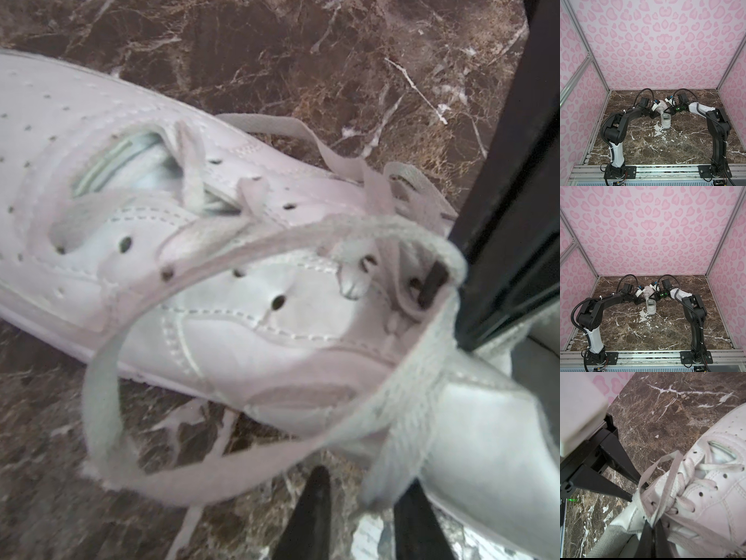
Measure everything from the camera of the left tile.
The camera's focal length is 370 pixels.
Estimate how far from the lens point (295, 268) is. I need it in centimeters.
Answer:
8.3
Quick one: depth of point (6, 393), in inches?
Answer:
6.0
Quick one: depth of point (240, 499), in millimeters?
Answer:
144
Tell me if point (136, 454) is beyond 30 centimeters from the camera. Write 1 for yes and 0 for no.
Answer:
0
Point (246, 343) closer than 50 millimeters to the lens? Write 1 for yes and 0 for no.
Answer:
0
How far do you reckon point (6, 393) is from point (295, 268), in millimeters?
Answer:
123
